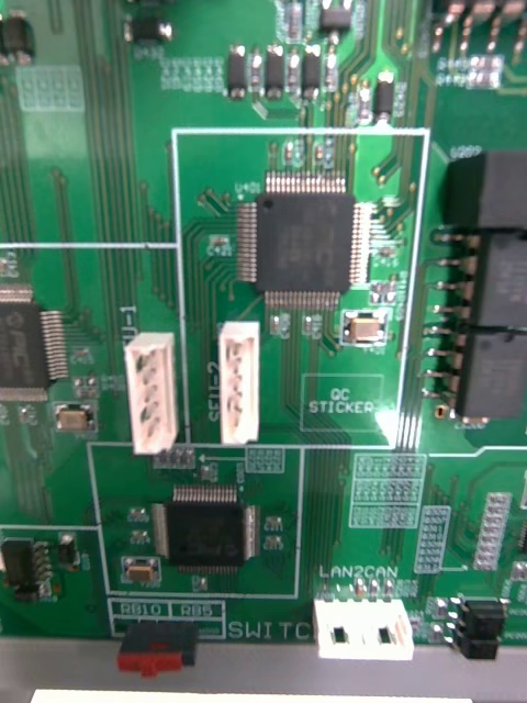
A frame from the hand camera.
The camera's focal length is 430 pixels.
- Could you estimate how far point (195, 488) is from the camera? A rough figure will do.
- approx. 2 in
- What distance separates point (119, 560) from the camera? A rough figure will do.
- approx. 2 in
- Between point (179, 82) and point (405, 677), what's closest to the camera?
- point (179, 82)
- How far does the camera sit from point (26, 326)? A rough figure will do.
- approx. 2 in
